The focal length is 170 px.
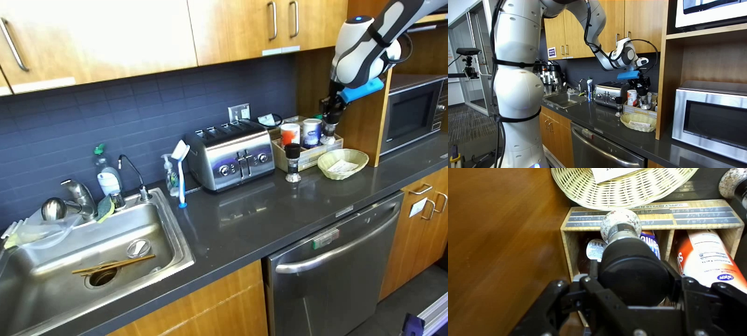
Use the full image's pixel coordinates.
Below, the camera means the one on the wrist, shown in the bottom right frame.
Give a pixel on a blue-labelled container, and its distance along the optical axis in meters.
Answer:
[651, 241], 0.283 meters

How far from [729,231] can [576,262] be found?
0.284 m

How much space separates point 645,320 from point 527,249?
7.07 inches

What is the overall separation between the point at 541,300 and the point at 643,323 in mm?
57

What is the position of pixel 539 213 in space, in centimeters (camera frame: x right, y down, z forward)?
(-8.3, -5.5, 24.3)

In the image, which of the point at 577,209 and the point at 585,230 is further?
the point at 577,209

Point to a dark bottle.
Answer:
[594,249]

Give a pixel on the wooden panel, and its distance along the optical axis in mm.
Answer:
(506,249), 178 mm

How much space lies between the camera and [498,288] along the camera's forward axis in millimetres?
169

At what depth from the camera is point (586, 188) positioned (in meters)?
0.312

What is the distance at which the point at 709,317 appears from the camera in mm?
79

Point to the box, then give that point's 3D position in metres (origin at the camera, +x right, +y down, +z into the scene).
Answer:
(703, 220), at (0.167, -0.050, 0.270)

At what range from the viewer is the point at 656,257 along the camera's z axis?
0.141m

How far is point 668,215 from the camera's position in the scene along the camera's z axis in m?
0.294

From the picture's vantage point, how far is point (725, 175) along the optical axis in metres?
0.279

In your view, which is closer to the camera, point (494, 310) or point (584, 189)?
point (494, 310)

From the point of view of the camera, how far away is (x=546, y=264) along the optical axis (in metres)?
0.265

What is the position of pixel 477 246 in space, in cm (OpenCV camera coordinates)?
(-10.1, -0.5, 14.5)

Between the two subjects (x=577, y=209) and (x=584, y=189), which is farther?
(x=577, y=209)

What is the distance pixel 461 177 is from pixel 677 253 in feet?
0.984

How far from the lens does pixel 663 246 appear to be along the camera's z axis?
1.051 ft
